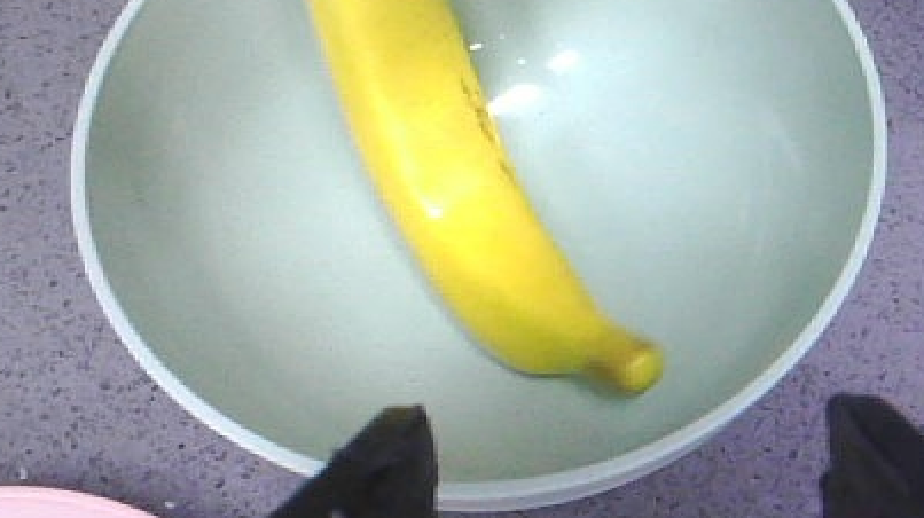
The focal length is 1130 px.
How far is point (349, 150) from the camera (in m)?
0.34
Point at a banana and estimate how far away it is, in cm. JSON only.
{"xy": [404, 76], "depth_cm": 30.2}
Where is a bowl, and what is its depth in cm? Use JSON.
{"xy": [679, 74], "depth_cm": 35.5}
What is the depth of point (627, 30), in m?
0.36
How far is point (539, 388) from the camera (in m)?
0.32
